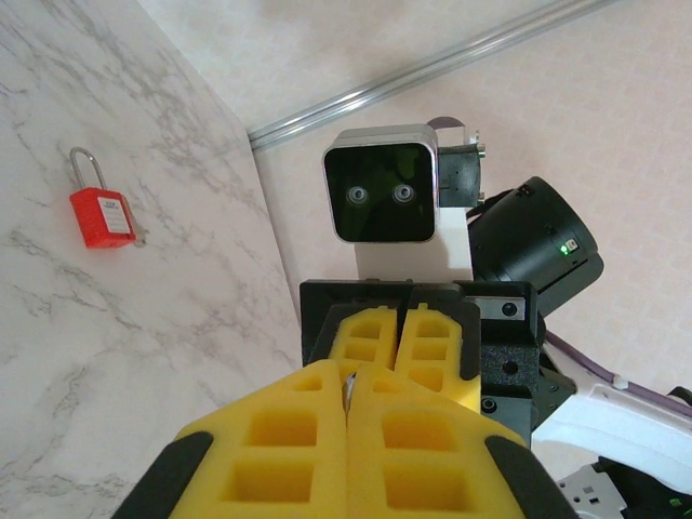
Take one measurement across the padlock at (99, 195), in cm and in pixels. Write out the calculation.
Real size ≈ 3.3 cm
Edges: (73, 205), (114, 191)
Size in pixels = √((114 - 73)² + (205 - 191)²) = 43 px
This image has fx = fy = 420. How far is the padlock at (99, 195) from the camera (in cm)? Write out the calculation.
Distance = focal length × real size / size in pixels = 420 × 3.3 / 43 = 32.2 cm
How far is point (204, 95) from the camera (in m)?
0.738
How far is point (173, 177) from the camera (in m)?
0.518
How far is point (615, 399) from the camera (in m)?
0.309
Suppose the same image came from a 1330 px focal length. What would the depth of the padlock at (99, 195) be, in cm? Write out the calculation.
Distance = focal length × real size / size in pixels = 1330 × 3.3 / 43 = 102.1 cm
